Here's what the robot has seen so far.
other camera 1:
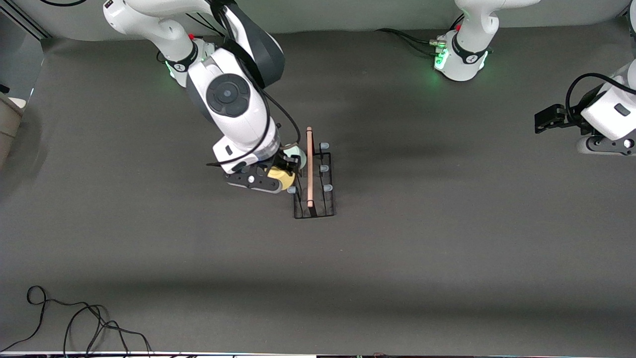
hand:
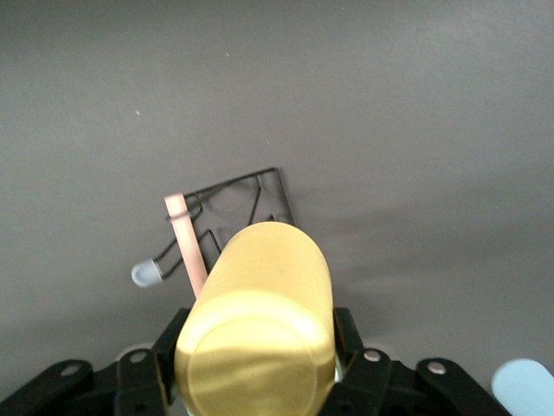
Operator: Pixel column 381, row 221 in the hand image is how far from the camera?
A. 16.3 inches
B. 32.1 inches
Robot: A
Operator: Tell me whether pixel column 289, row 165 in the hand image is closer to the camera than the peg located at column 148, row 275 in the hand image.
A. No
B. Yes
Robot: A
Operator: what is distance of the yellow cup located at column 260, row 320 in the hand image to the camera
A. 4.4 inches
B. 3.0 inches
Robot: A
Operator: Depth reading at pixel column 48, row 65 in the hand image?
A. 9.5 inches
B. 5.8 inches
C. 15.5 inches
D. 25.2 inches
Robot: C
